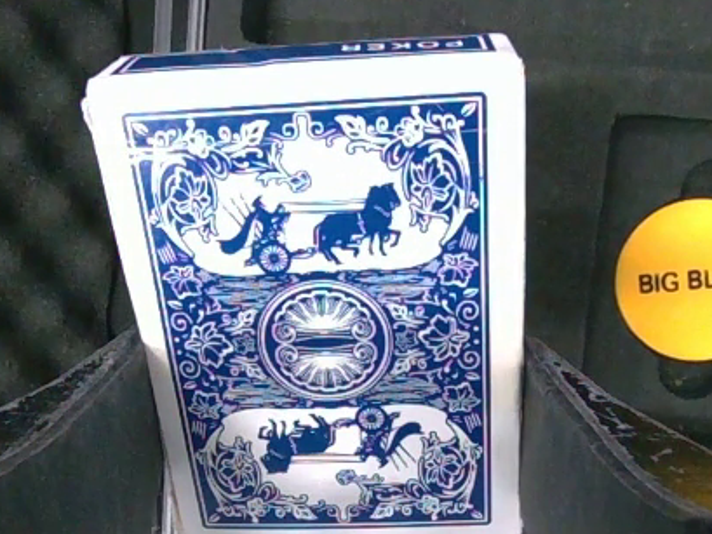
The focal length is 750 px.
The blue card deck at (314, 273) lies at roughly 11.9 cm from the camera.
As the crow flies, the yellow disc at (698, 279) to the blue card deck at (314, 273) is 14.4 cm.
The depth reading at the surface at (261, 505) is 13.6 cm.
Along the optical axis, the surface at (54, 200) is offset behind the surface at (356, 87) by 11.8 cm.
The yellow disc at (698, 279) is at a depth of 21.6 cm.
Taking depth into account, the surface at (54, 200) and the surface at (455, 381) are 15.1 cm apart.
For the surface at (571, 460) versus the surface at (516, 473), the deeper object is the surface at (516, 473).
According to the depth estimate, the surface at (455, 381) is 12.5 cm from the camera.
